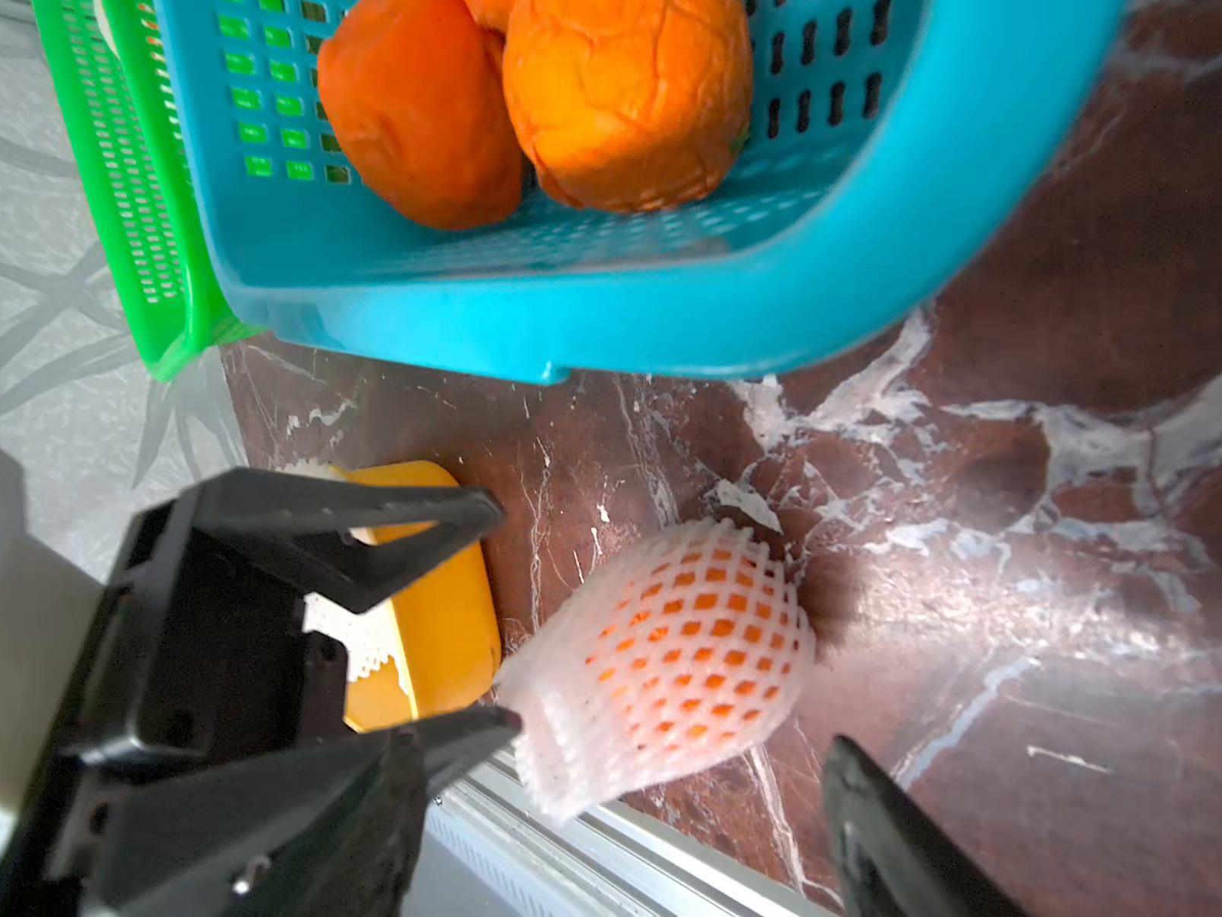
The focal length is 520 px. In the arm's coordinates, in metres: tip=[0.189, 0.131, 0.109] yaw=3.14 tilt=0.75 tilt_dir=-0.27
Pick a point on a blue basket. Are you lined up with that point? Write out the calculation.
Blue basket: at (916, 100)
Spot straight below the gripper: (831, 559)
Gap right in the image ≈ 0.037 m
Gap up in the image ≈ 0.091 m
Image right, in the arm's axes = (cos(yaw), sin(yaw)) = (cos(3.14), sin(3.14)) = (-1.000, 0.002)
Image up, in the arm's axes = (-sin(yaw), cos(yaw)) = (-0.002, -1.000)
Move = gap right × image right + gap up × image up = 0.037 × (-1.000, 0.002) + 0.091 × (-0.002, -1.000) = (-0.037, -0.091) m
Target = tip + move = (0.189, 0.131) + (-0.037, -0.091) = (0.152, 0.040) m
Length of the move = √((-0.037)² + (-0.091)²) = 0.098 m
Lined up (within 0.02 m)? 0.098 ≥ 0.02, so no
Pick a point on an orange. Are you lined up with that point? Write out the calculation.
Orange: at (626, 78)
Spot straight below the gripper: (831, 559)
Gap right in the image ≈ -0.036 m
Gap up in the image ≈ 0.120 m
Image right, in the arm's axes = (cos(yaw), sin(yaw)) = (cos(3.14), sin(3.14)) = (-1.000, 0.002)
Image up, in the arm's axes = (-sin(yaw), cos(yaw)) = (-0.002, -1.000)
Move = gap right × image right + gap up × image up = -0.036 × (-1.000, 0.002) + 0.120 × (-0.002, -1.000) = (0.036, -0.120) m
Target = tip + move = (0.189, 0.131) + (0.036, -0.120) = (0.225, 0.011) m
Length of the move = √(0.036² + (-0.120)²) = 0.125 m
Lined up (within 0.02 m)? 0.125 ≥ 0.02, so no
